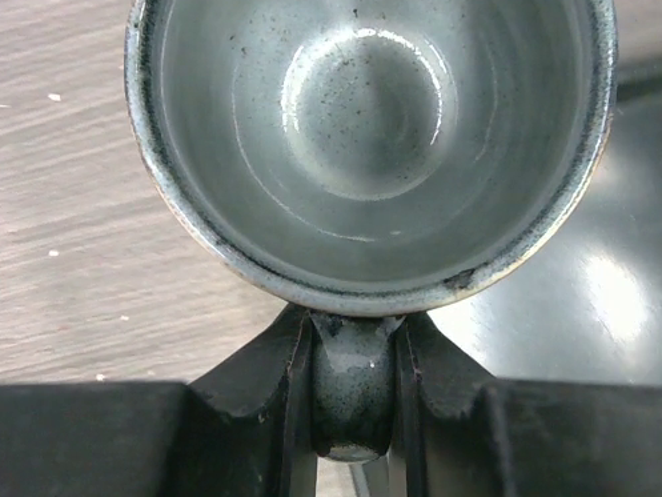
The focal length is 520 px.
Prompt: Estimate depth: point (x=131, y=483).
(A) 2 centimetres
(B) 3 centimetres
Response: (B)

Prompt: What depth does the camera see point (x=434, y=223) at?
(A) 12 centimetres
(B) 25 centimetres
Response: (A)

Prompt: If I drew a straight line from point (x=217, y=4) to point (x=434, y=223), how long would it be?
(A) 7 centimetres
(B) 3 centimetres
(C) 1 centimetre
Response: (A)

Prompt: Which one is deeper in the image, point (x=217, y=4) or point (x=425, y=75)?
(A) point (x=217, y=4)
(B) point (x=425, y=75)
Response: (B)

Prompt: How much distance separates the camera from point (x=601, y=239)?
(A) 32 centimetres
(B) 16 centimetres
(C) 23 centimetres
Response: (C)

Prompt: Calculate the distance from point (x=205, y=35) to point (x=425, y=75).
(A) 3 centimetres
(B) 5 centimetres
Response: (B)

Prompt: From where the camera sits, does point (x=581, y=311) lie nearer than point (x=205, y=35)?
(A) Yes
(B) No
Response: (B)

